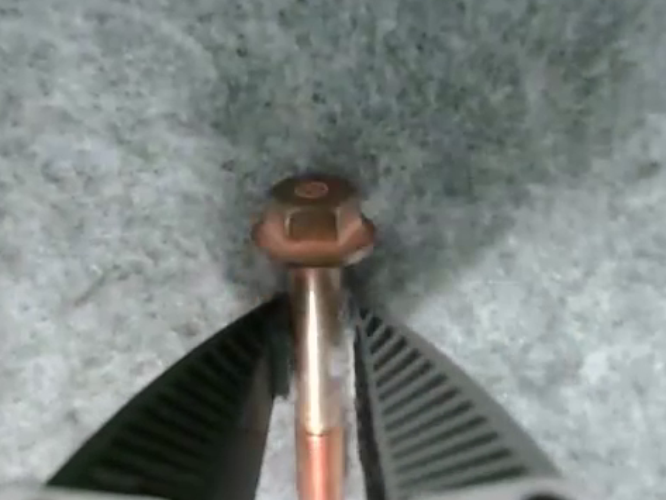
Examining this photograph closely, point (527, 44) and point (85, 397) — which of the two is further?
point (85, 397)

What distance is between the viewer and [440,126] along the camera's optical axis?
4.24 inches

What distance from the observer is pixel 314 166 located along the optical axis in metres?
0.111

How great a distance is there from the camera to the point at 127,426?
0.309ft

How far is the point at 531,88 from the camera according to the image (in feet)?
0.352

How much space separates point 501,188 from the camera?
0.373 ft

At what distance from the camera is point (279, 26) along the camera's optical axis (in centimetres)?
9.9

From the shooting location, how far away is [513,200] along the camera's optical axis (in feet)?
0.377

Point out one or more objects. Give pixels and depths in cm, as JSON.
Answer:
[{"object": "copper hex-flange bolt", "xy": [314, 231], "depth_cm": 10.4}]

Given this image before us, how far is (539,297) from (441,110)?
0.042 metres

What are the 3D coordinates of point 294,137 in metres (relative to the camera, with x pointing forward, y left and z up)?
(0.106, 0.006, 0.019)

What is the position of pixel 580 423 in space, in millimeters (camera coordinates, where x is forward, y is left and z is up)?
(137, -52, -36)

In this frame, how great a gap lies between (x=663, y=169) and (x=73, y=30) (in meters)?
0.105

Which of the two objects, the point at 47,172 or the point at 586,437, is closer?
the point at 47,172

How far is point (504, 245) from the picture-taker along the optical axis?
118mm

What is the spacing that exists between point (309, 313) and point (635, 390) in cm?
7.2
